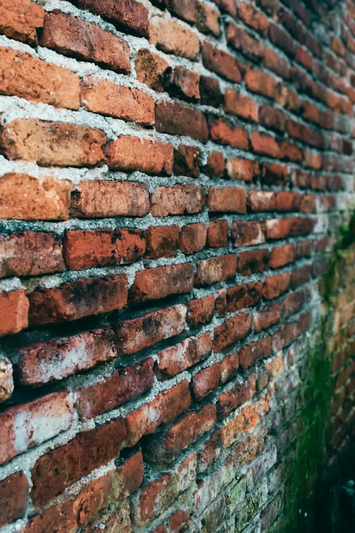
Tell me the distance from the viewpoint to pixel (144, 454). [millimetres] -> 1230 millimetres
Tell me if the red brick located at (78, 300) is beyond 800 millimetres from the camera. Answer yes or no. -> yes
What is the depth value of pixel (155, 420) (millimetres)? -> 1223 millimetres
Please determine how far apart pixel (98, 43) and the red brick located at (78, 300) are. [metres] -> 0.439 metres
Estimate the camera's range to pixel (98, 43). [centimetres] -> 109.9 centimetres
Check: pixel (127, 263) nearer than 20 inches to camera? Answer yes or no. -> no
